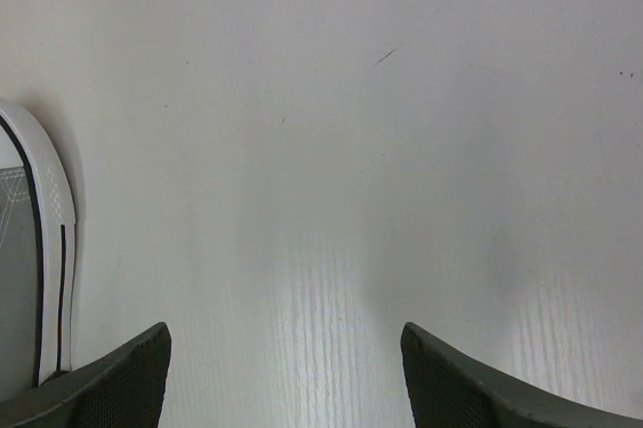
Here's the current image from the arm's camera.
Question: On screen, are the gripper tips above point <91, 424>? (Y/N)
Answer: Y

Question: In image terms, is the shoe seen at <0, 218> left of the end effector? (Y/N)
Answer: Y

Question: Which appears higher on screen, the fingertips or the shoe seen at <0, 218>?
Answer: the shoe seen at <0, 218>

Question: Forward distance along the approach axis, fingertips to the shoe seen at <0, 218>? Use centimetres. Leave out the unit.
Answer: 12.7

